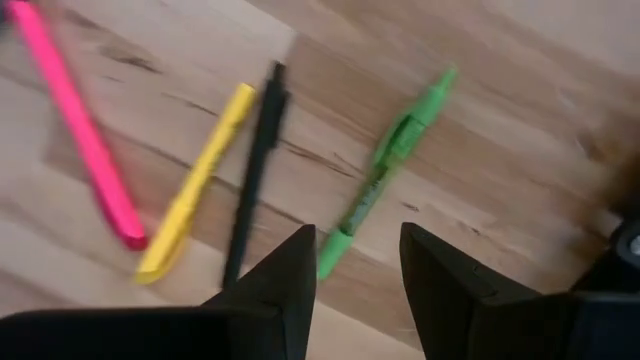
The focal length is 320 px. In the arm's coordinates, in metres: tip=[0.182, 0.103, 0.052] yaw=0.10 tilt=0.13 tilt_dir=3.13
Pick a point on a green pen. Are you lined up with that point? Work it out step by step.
Green pen: at (385, 180)
Spot straight below the gripper: (362, 172)
Offset right in the picture: about 0.013 m
Offset up in the picture: about -0.003 m
Picture right, in the arm's axes = (cos(yaw), sin(yaw)) = (cos(0.10), sin(0.10)) = (0.995, 0.100)
Picture up, in the arm's axes = (-sin(yaw), cos(yaw)) = (-0.100, 0.995)
Move = offset right * picture right + offset up * picture up = 0.013 * (0.995, 0.100) + (-0.003) * (-0.100, 0.995) = (0.013, -0.002) m
New position = tip + move = (0.182, 0.103) + (0.013, -0.002) = (0.195, 0.101) m
Distance to move = sqrt(0.013^2 + (-0.002)^2) = 0.013 m
Lined up (within 0.02 m)? 0.013 < 0.02, so yes
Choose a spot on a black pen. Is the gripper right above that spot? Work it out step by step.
Black pen: at (254, 159)
Spot straight below the gripper: (362, 172)
Offset right in the picture: about -0.057 m
Offset up in the picture: about 0.008 m
Picture right, in the arm's axes = (cos(yaw), sin(yaw)) = (cos(0.10), sin(0.10)) = (0.995, 0.100)
Picture up, in the arm's axes = (-sin(yaw), cos(yaw)) = (-0.100, 0.995)
Move = offset right * picture right + offset up * picture up = -0.057 * (0.995, 0.100) + 0.008 * (-0.100, 0.995) = (-0.058, 0.002) m
New position = tip + move = (0.182, 0.103) + (-0.058, 0.002) = (0.124, 0.105) m
Distance to move = sqrt((-0.058)^2 + 0.002^2) = 0.058 m
Lined up (within 0.02 m)? 0.058 >= 0.02, so no
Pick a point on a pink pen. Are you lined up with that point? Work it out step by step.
Pink pen: at (81, 140)
Spot straight below the gripper: (362, 172)
Offset right in the picture: about -0.151 m
Offset up in the picture: about 0.016 m
Picture right, in the arm's axes = (cos(yaw), sin(yaw)) = (cos(0.10), sin(0.10)) = (0.995, 0.100)
Picture up, in the arm's axes = (-sin(yaw), cos(yaw)) = (-0.100, 0.995)
Move = offset right * picture right + offset up * picture up = -0.151 * (0.995, 0.100) + 0.016 * (-0.100, 0.995) = (-0.152, 0.001) m
New position = tip + move = (0.182, 0.103) + (-0.152, 0.001) = (0.030, 0.104) m
Distance to move = sqrt((-0.152)^2 + 0.001^2) = 0.152 m
Lined up (within 0.02 m)? 0.152 >= 0.02, so no
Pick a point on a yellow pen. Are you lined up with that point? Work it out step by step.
Yellow pen: at (195, 195)
Spot straight below the gripper: (362, 172)
Offset right in the picture: about -0.091 m
Offset up in the picture: about -0.014 m
Picture right, in the arm's axes = (cos(yaw), sin(yaw)) = (cos(0.10), sin(0.10)) = (0.995, 0.100)
Picture up, in the arm's axes = (-sin(yaw), cos(yaw)) = (-0.100, 0.995)
Move = offset right * picture right + offset up * picture up = -0.091 * (0.995, 0.100) + (-0.014) * (-0.100, 0.995) = (-0.089, -0.023) m
New position = tip + move = (0.182, 0.103) + (-0.089, -0.023) = (0.093, 0.080) m
Distance to move = sqrt((-0.089)^2 + (-0.023)^2) = 0.092 m
Lined up (within 0.02 m)? 0.092 >= 0.02, so no
